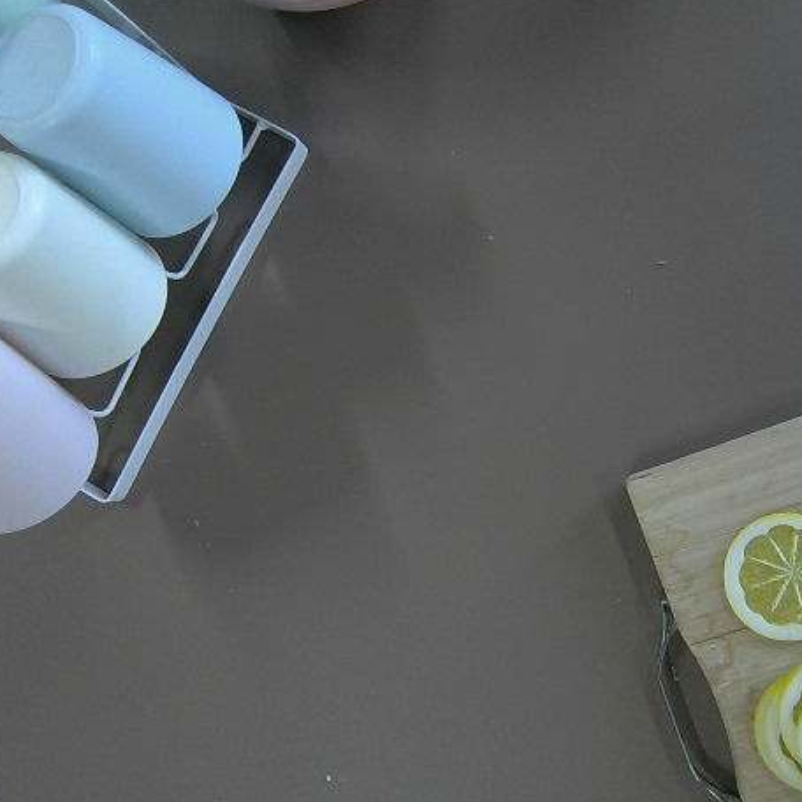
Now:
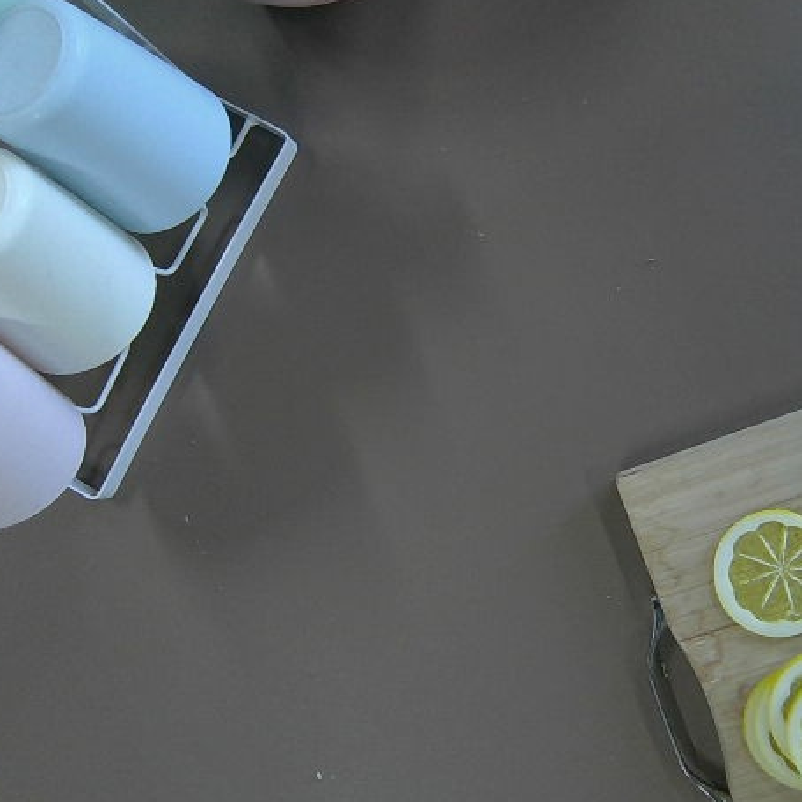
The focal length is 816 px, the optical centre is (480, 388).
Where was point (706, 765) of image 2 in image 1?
[716, 769]
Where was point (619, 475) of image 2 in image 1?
[630, 478]
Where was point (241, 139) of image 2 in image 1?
[252, 143]
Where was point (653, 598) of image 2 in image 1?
[663, 602]
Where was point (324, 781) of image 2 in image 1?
[334, 784]
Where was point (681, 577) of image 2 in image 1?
[691, 581]
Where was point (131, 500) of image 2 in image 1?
[141, 502]
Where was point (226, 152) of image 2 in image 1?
[237, 156]
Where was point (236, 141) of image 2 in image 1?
[247, 145]
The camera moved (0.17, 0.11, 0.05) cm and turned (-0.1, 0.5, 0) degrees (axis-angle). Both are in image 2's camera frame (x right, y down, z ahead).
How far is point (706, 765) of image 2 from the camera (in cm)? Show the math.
Same point in image 1: (716, 769)
Lens distortion: small
Without the rotation = (716, 769) rotated by (0.1, -0.5, 0) degrees = (708, 766)
Parallax in x = 708 - 706 = 2 px, too small to triangulate
Estimated depth ≈ 39.8 cm
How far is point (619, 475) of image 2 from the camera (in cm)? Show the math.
Same point in image 1: (630, 478)
Lens distortion: small
Without the rotation = (630, 478) rotated by (0.1, -0.5, 0) degrees = (623, 476)
Parallax in x = 623 - 619 = 4 px, too small to triangulate
Estimated depth ≈ 40.6 cm
